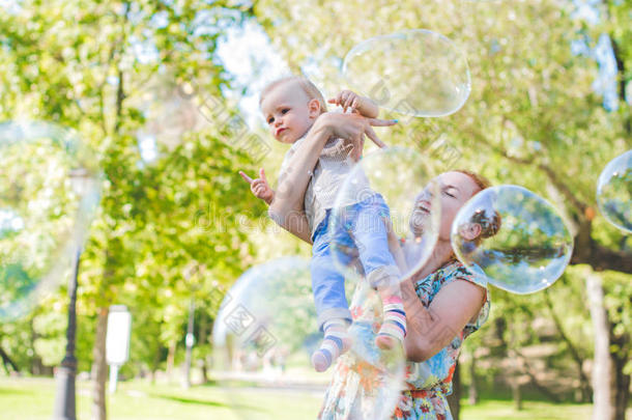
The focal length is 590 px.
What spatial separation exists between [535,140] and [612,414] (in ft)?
23.8

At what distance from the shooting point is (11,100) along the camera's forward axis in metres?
8.89

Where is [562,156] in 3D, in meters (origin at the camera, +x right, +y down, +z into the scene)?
(4.29, -0.94, 10.32)

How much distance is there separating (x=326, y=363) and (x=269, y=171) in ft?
37.8

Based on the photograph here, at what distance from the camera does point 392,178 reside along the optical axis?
201 cm

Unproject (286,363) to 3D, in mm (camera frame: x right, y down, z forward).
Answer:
(-94, 489, 1889)

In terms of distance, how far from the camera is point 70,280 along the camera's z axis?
331 inches

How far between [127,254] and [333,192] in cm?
758

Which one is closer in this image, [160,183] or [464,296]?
[464,296]

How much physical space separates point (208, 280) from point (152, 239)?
1281 mm

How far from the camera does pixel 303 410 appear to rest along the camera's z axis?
1.99 metres

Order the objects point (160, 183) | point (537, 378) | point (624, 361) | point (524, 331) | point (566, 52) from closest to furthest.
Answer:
point (160, 183) → point (566, 52) → point (624, 361) → point (524, 331) → point (537, 378)

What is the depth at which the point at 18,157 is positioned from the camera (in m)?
8.01

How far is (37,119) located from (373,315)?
26.5 ft

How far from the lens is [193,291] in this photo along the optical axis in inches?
393

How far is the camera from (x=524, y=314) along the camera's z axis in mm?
23578

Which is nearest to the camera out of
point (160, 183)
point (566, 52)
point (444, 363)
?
point (444, 363)

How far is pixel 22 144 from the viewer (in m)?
8.08

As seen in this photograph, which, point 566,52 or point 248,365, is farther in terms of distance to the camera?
point 566,52

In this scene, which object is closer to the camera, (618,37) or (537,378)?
(618,37)

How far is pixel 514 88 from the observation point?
940 cm

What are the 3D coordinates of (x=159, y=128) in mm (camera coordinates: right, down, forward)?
(-2545, -1327, 9594)

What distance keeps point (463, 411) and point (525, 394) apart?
450 inches
